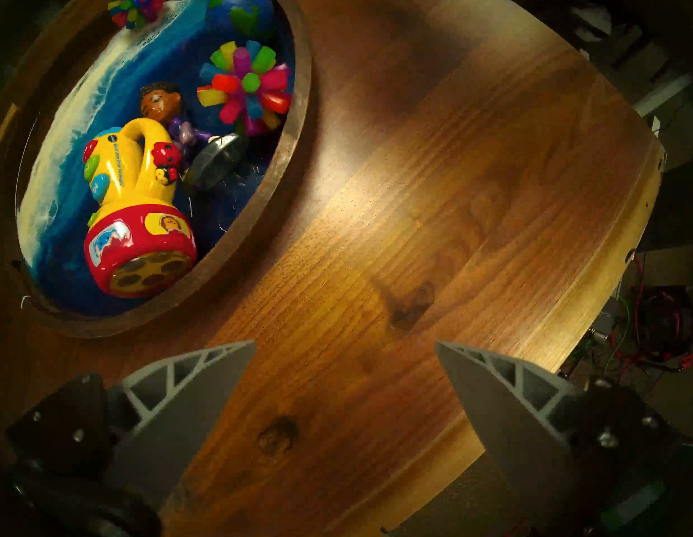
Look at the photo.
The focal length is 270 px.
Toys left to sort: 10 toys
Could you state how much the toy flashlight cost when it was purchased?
The purchase price of the toy flashlight cannot be determined from the photo.
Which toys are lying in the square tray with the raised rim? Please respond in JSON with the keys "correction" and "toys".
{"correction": "The tray is rounded, not square.", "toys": ["toy flashlight", "small doll", "multicoloured spiky balls"]}
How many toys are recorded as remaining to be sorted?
10 toys
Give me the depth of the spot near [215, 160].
Somewhere near 0.195 m.
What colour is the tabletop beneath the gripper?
Brown
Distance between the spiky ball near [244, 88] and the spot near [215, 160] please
They're about 0.059 m apart.
